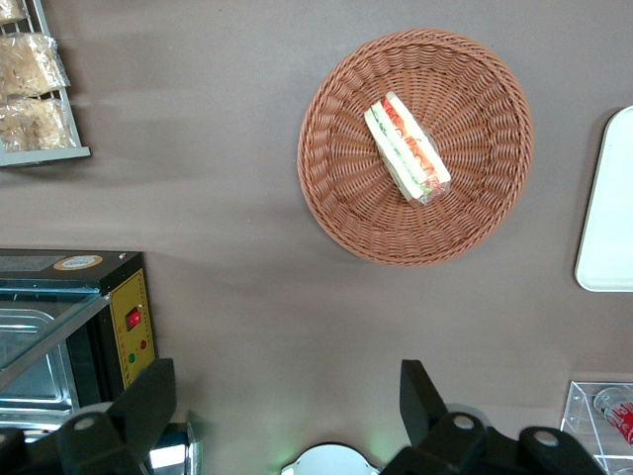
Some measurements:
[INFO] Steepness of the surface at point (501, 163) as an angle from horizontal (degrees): 63
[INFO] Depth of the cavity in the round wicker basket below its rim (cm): 4.2
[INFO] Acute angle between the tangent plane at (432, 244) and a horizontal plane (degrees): 48
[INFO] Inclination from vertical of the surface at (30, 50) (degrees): 77
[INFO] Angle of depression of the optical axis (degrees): 73
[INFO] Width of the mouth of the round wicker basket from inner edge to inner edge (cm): 27.5
